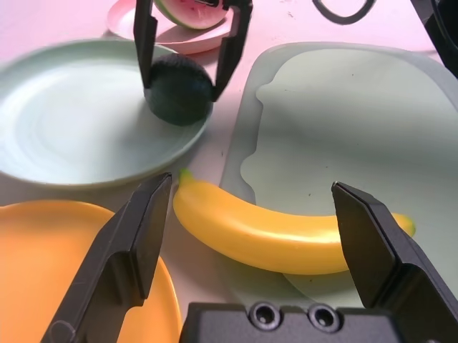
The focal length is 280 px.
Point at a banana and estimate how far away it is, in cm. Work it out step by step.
Location: (286, 236)
Opposite edges: (250, 264), (267, 209)
Apparent size = √((267 - 250)² + (264 - 209)²) = 58 px
Actual size ≈ 3.3 cm
Distance from the camera = focal length · actual size / apparent size = 280 · 3.3 / 58 = 15.9 cm
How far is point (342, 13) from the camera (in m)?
0.392
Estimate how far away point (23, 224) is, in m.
0.193
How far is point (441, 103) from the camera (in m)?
0.264
